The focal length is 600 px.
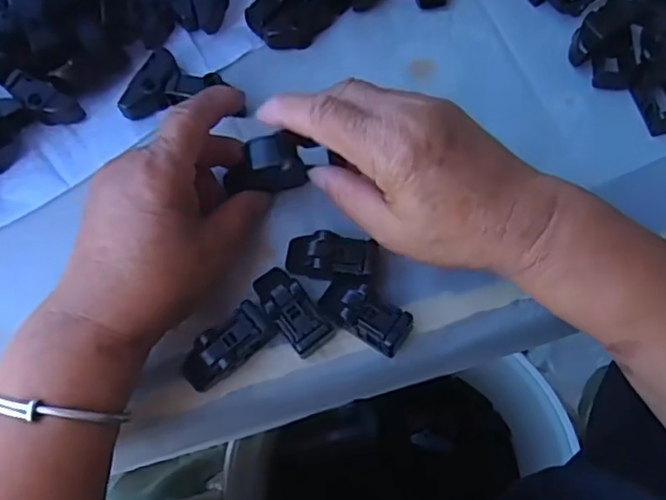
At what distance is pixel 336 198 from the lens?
0.998 ft

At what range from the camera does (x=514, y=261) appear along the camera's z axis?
0.27m

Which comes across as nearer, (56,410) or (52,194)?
(56,410)

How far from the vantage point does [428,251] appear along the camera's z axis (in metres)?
0.28

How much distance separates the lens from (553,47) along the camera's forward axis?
38.0 cm

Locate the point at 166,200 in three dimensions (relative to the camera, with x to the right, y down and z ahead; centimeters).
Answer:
(-7.6, -2.3, 28.1)

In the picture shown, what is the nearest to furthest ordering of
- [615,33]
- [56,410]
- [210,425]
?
[56,410]
[210,425]
[615,33]

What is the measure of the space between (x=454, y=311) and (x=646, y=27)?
0.23 meters

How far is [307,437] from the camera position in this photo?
0.64 meters

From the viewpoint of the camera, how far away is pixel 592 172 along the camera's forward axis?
0.35 meters

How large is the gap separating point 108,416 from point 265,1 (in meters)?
0.26

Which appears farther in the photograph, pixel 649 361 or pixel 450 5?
pixel 450 5

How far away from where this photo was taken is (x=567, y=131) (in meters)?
0.36

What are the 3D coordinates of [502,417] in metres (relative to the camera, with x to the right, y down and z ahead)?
(0.187, 0.184, 0.648)

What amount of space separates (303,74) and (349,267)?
136 mm

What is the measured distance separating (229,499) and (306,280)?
0.786 feet

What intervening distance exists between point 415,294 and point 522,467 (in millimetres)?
398

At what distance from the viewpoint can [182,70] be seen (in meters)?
0.38

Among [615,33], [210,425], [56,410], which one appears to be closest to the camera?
[56,410]

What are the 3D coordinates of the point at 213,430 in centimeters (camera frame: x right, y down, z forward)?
(-6.4, 9.8, 33.0)

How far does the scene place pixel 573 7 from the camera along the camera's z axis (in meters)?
0.38

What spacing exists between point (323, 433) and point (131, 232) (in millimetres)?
426
